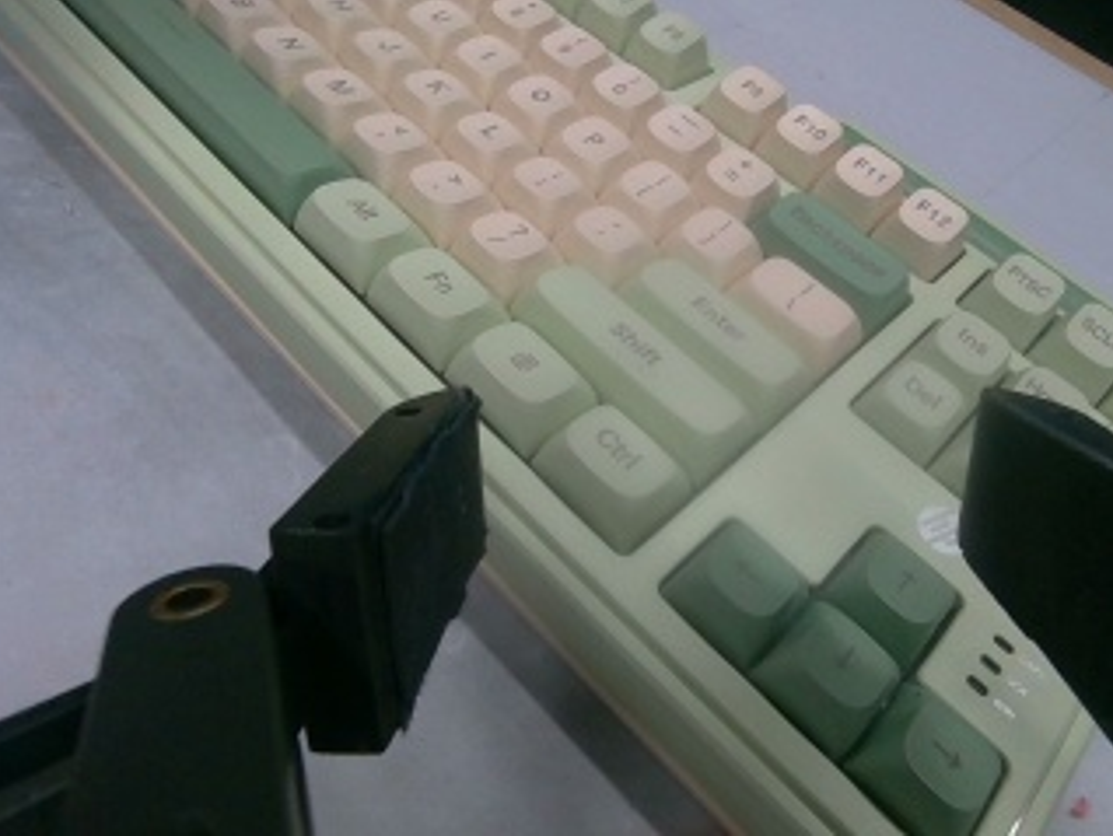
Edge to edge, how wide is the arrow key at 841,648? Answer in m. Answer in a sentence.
Edge to edge, the arrow key at 841,648 spans 0.016 meters.

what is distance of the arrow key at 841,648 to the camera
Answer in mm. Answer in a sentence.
The arrow key at 841,648 has a depth from the camera of 115 millimeters.

